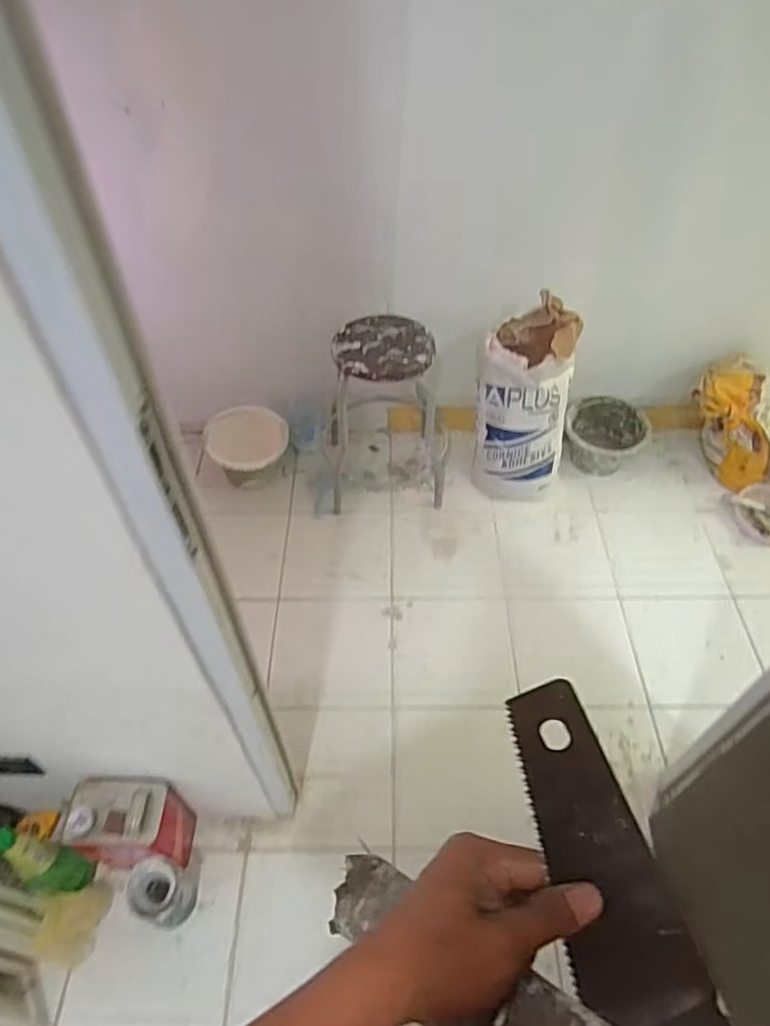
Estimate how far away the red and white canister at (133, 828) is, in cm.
125.0
